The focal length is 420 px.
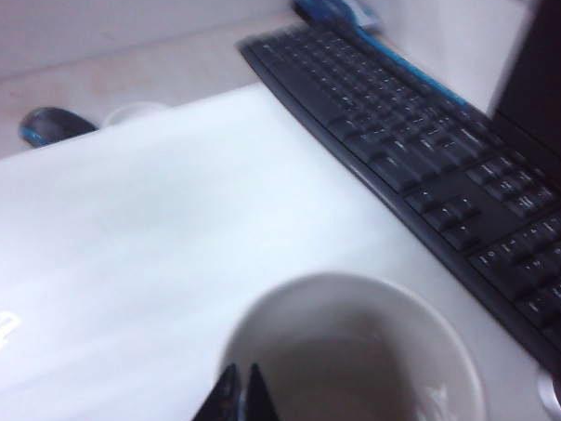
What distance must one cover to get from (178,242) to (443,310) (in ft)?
0.639

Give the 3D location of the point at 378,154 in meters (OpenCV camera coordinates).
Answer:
(0.078, -0.044, 0.334)

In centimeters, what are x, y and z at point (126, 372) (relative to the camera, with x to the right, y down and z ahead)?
(-9.3, 9.8, 25.8)

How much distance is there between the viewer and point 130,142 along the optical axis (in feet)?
1.310

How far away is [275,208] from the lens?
0.343m

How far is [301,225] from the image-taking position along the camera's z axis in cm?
33.1

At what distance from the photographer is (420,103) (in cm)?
37.4

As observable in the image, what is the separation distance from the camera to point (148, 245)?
0.321 m

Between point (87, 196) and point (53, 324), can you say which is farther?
point (87, 196)

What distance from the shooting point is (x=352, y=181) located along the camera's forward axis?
0.358 meters

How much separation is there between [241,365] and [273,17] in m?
0.612

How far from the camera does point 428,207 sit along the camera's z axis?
11.77 inches

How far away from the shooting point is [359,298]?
0.525 feet

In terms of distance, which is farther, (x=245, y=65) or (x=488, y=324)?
(x=245, y=65)

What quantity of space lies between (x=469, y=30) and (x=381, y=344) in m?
0.424

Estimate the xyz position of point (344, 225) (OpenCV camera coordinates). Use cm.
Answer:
(5.0, 1.2, 33.1)

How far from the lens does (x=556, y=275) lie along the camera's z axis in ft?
0.848

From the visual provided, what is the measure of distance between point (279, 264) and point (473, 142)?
0.600 feet

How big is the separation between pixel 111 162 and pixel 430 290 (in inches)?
11.35

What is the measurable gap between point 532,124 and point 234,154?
236 mm

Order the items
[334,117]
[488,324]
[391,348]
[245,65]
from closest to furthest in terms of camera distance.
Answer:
[391,348] < [488,324] < [334,117] < [245,65]

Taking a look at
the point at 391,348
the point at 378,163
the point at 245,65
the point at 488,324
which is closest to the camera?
the point at 391,348

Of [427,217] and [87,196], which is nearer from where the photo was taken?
[427,217]
